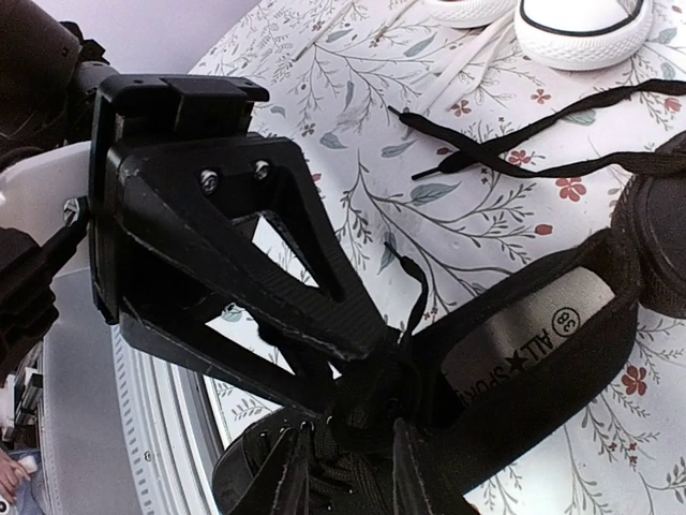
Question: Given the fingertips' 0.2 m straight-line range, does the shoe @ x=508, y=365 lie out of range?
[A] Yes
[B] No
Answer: [B]

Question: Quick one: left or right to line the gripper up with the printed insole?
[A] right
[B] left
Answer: [A]

